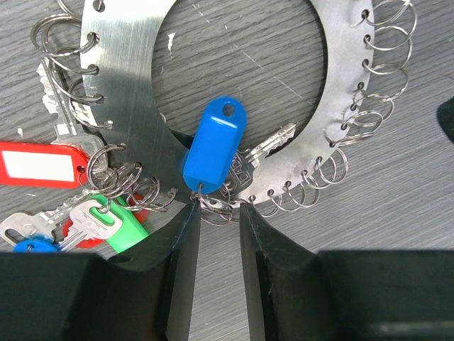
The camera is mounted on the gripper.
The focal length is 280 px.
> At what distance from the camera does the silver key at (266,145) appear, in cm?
14.8 centimetres or so.
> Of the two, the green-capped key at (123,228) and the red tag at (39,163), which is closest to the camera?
I'd say the red tag.
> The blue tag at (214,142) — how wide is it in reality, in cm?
About 2.2 centimetres across.
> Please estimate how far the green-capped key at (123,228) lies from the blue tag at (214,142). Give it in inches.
About 2.8 inches, straight-line.
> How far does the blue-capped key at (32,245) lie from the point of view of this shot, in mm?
The camera is 147 millimetres from the blue-capped key at (32,245).
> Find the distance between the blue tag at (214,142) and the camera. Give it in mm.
133 millimetres, roughly.
